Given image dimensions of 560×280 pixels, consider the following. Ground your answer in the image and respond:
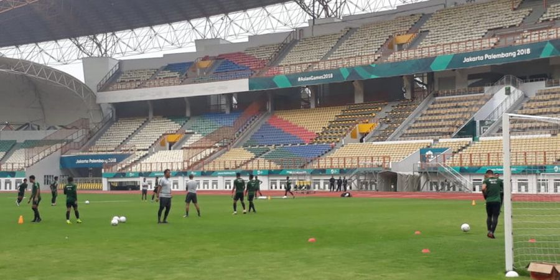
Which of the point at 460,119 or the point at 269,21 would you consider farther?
the point at 269,21

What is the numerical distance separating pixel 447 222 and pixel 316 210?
9284 millimetres

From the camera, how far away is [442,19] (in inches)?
2712

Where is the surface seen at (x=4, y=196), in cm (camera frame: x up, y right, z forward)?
(-447, -2165, 5453)

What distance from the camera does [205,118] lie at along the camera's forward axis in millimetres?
79750

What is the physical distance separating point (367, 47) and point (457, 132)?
56.6ft

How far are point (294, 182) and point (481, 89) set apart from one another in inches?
727

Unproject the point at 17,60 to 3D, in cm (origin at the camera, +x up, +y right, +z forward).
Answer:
(871, -2859, 7575)

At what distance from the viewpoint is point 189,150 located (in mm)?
72188

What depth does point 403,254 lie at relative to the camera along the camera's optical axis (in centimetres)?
1485

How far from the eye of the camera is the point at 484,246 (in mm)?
16203

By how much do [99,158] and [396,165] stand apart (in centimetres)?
3665

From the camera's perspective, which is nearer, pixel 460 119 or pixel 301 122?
pixel 460 119

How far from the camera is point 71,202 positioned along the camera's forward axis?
24.8m

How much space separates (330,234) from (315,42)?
5961 centimetres

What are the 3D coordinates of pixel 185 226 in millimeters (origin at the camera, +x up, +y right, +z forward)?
(-2848, -3115, 22969)

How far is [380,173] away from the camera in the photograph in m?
54.1

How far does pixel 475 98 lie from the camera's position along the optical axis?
198 ft

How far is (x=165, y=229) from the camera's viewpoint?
2180cm

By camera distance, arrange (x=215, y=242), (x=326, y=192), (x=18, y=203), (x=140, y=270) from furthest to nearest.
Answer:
1. (x=326, y=192)
2. (x=18, y=203)
3. (x=215, y=242)
4. (x=140, y=270)

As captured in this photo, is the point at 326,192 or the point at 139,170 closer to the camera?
the point at 326,192

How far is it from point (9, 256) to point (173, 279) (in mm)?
5298

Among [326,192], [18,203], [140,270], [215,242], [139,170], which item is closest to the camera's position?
[140,270]
